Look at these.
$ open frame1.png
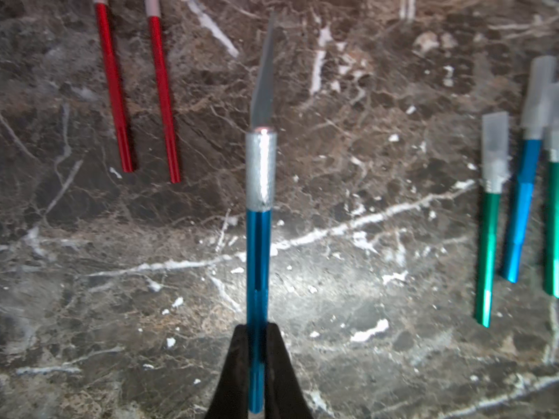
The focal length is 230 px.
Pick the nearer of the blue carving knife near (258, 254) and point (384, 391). The blue carving knife near (258, 254)
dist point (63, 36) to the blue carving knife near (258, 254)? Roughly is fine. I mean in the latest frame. About 18 centimeters
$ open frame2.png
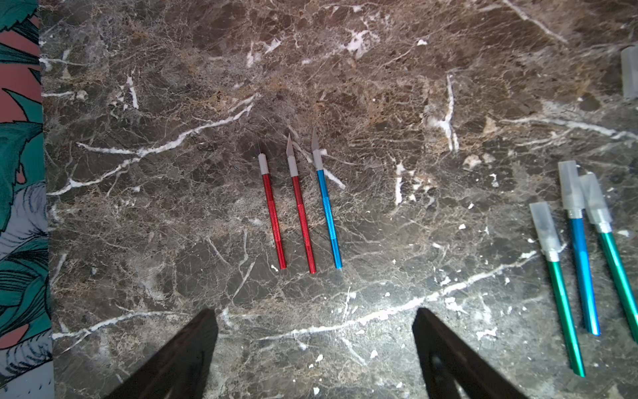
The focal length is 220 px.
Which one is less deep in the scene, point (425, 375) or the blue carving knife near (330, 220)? Point (425, 375)
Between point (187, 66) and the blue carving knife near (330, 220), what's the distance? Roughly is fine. About 23 centimeters
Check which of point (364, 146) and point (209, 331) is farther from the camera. Point (364, 146)
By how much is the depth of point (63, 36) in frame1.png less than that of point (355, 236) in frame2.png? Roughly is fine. 10 centimeters
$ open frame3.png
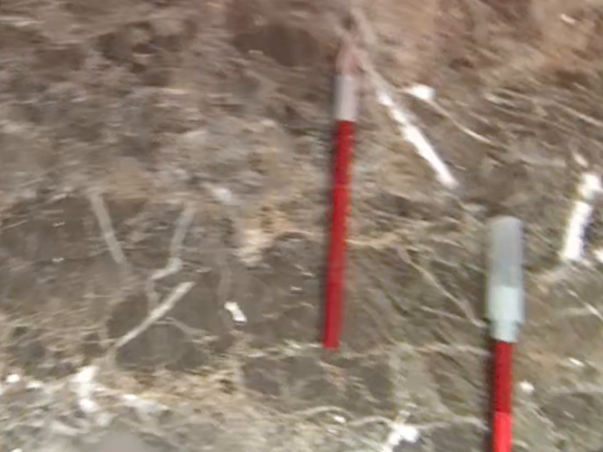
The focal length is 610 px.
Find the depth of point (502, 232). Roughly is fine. About 29 centimeters
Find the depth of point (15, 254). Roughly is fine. About 26 centimeters
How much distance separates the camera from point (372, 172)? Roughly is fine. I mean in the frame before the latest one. About 23 centimeters
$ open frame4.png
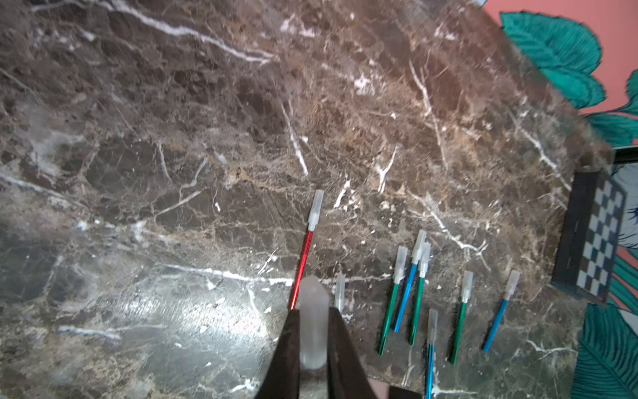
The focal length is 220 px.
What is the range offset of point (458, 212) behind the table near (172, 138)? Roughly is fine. About 14 centimeters
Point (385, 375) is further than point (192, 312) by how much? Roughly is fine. About 9 centimeters
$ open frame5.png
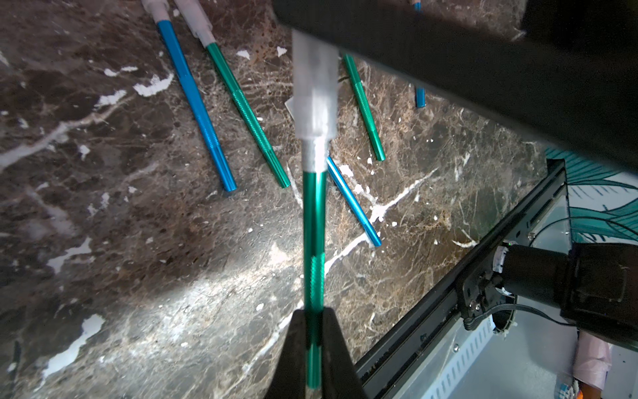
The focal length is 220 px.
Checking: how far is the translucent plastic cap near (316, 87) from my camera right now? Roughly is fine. About 6 centimeters
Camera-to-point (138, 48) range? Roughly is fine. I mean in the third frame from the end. About 28 centimeters
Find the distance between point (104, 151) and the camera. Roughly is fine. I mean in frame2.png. About 27 centimeters
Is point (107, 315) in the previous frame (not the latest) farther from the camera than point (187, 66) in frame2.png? Nope
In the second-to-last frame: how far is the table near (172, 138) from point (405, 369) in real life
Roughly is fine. About 42 centimeters
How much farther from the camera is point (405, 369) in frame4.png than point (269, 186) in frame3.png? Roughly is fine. 5 centimeters
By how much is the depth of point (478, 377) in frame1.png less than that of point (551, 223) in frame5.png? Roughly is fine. 21 centimeters
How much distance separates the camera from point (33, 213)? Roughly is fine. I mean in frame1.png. About 15 centimeters
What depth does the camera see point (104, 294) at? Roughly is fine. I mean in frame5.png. About 12 centimeters
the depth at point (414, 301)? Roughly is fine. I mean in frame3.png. About 29 centimeters
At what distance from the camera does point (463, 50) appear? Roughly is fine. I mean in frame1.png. About 17 centimeters
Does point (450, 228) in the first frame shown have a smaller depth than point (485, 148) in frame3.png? Yep
